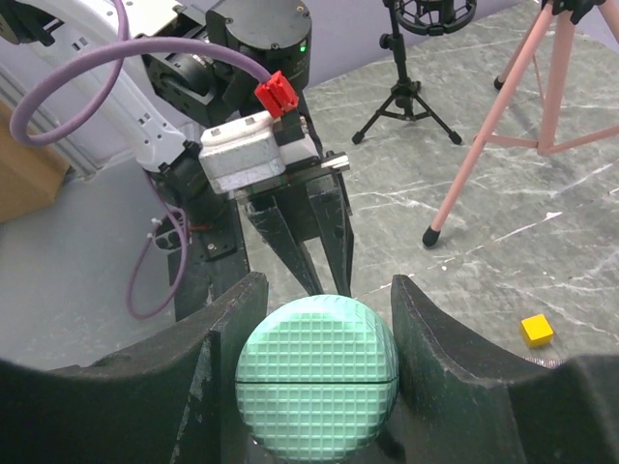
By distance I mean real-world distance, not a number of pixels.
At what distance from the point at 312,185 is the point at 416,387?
0.640 ft

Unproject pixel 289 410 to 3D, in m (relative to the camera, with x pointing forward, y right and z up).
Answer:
(0.100, -0.004, -0.042)

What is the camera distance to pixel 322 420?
0.324 feet

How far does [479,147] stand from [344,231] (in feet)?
0.87

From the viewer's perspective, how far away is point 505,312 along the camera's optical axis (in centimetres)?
47.8

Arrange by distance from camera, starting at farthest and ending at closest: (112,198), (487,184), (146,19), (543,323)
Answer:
(112,198) > (487,184) > (543,323) > (146,19)

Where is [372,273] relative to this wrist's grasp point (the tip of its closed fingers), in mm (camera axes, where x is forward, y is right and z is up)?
(420, 80, -38)

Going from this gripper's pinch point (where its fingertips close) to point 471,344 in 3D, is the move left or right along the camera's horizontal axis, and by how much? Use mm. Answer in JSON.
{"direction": "right", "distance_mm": 25}

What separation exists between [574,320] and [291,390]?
46.6cm

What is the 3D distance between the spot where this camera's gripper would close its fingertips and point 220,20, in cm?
21.0

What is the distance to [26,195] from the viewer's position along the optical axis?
86.0cm

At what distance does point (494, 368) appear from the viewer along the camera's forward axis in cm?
6.5

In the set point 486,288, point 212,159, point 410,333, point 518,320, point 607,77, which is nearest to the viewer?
point 410,333

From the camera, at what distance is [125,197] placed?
32.79 inches

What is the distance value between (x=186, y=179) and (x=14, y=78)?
0.42 m

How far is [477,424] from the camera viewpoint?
2.02 inches

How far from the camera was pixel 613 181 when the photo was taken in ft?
1.75

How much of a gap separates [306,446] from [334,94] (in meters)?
0.81

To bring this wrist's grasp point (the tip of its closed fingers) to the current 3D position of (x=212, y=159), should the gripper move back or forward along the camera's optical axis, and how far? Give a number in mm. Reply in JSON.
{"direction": "forward", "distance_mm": 76}

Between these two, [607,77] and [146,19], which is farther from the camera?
[607,77]

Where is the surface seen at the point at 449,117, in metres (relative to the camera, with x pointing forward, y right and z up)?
(0.701, 0.240, 0.197)

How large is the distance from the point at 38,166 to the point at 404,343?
37.23 inches

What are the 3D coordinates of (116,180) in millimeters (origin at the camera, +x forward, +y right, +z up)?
(878, -386, 104)

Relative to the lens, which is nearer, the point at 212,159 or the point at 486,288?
the point at 212,159

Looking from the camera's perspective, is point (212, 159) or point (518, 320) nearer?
point (212, 159)

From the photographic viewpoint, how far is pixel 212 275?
0.65 meters

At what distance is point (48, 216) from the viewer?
875 millimetres
